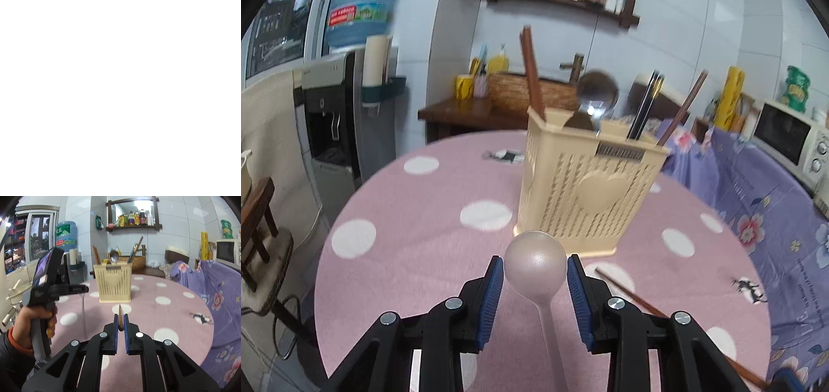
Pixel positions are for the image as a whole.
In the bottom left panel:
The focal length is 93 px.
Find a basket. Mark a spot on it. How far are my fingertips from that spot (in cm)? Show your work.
Where the fingertips would meet: pixel (121, 318), depth ≈ 12.9 cm
Basket: pixel (115, 285), depth ≈ 34.6 cm
Forward = object depth - fingertip depth = 34.6 - 12.9 = 21.7 cm
Right of the fingertips ≈ -2.2 cm
Down from the fingertips ≈ -6.7 cm
Straight-line distance = sqrt(forward^2 + right^2 + down^2) = sqrt(21.7^2 + (-2.2)^2 + (-6.7)^2) = 22.8 cm
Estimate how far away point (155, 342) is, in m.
0.07
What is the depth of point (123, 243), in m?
1.16
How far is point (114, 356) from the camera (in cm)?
16.9
